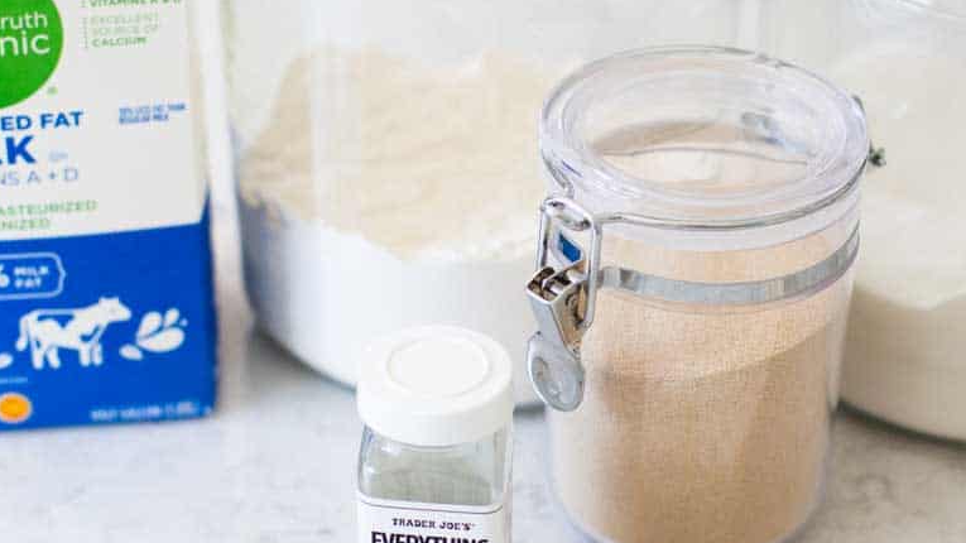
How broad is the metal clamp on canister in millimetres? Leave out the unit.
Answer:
20
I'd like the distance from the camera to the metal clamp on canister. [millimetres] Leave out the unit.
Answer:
851
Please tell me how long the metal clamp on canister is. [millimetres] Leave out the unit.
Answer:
62
